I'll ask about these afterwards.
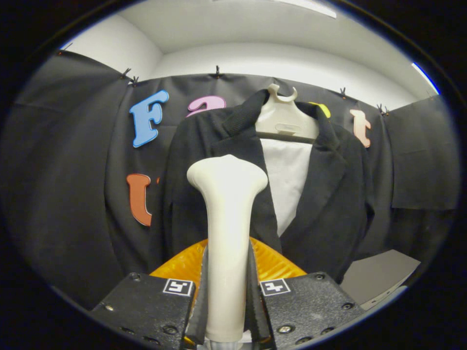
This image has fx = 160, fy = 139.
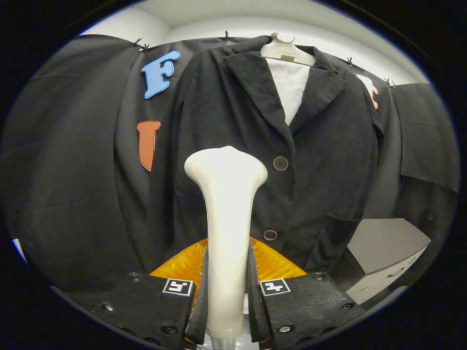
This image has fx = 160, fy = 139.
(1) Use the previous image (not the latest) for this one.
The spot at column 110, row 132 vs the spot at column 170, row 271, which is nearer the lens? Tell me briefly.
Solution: Going with the spot at column 170, row 271.
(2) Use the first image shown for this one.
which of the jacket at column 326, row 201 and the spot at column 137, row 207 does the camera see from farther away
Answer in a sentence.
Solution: My answer is the spot at column 137, row 207.
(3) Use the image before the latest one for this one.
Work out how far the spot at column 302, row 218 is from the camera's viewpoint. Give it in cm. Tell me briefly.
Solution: Close to 19.1 centimeters.
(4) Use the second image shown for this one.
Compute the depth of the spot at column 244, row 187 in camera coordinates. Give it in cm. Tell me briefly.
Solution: Somewhere near 13.6 centimeters.
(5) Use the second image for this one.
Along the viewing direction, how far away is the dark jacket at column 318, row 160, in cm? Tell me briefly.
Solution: Maybe 20.4 centimeters.
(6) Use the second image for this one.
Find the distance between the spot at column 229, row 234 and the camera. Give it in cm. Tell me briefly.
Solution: Roughly 11.4 centimeters from the viewpoint.
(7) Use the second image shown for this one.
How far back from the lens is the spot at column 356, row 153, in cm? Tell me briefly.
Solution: 19.9 centimeters, roughly.
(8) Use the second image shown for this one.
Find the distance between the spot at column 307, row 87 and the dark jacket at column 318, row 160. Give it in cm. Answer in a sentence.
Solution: The distance is about 13.7 centimeters.
